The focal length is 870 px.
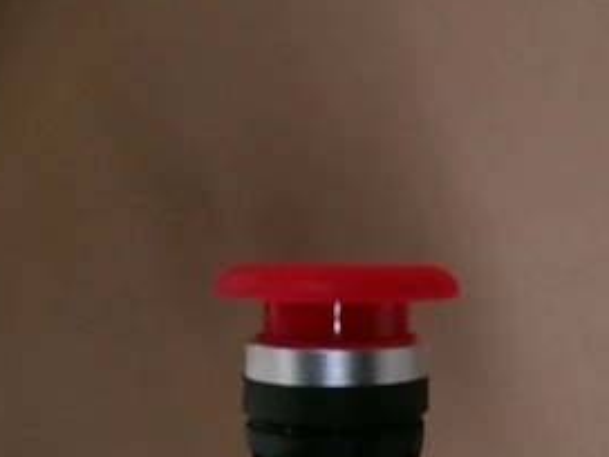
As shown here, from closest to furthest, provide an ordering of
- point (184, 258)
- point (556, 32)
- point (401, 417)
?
point (401, 417) < point (556, 32) < point (184, 258)

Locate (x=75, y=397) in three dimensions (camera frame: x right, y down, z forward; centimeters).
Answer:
(-9.9, 7.4, 38.7)

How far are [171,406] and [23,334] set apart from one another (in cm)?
7.2

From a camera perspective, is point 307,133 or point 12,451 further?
point 12,451

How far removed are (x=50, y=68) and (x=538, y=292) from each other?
227mm

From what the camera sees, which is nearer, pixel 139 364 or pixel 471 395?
pixel 471 395

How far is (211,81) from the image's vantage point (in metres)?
0.372

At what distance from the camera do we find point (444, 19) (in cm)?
35.3

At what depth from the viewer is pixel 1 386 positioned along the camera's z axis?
393 mm

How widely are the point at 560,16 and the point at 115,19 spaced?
18.5cm

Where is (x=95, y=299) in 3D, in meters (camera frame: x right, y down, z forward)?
(-0.089, 0.031, 0.384)

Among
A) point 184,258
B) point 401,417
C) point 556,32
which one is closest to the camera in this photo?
point 401,417

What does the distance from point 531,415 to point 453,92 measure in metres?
0.137

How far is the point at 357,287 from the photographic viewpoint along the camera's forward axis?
13.0 centimetres

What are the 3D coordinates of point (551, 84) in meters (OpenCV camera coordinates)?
(0.101, -0.059, 0.346)

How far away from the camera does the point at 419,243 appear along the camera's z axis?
0.357 metres

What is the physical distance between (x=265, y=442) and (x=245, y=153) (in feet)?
0.811

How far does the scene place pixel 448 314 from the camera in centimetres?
35.6

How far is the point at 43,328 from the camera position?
1.275ft

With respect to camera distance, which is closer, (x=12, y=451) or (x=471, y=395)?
(x=471, y=395)

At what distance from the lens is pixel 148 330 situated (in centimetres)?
38.0

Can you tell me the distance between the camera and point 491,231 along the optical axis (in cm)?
35.2
